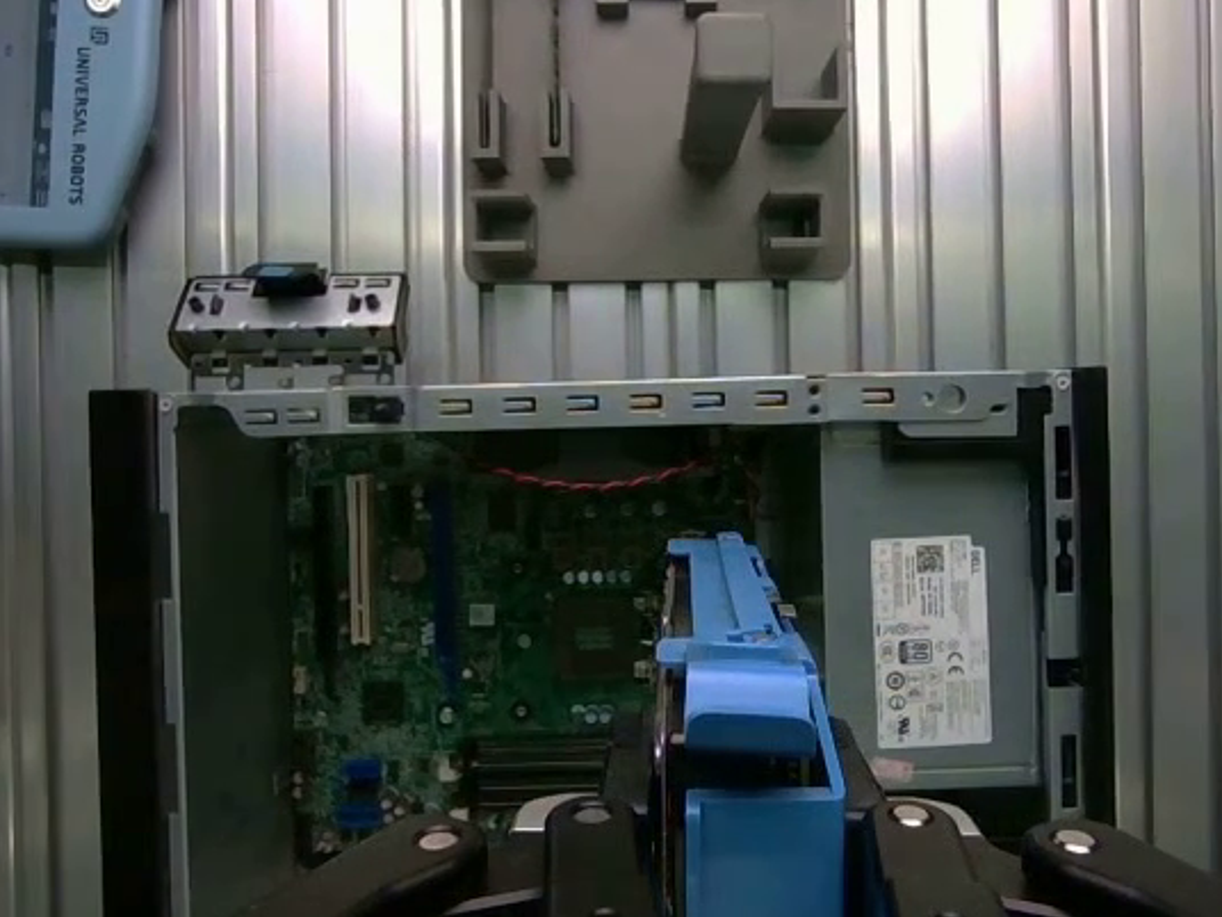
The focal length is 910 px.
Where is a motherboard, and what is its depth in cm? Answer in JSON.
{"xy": [523, 623], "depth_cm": 46.9}
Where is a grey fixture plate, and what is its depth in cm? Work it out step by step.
Pixel: (650, 78)
Edge pixels: (460, 72), (848, 69)
Apparent span = √((848 - 460)² + (72 - 69)²) = 388 px
True span ≈ 20.2 cm
Distance = focal length · true span / apparent span = 910 · 20.2 / 388 = 47.4 cm
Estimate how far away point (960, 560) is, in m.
0.331
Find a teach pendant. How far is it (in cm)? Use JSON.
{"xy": [44, 55], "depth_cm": 45.0}
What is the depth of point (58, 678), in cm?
48.1
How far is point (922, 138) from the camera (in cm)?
49.2
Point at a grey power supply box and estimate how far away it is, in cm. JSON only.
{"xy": [935, 637], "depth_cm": 33.1}
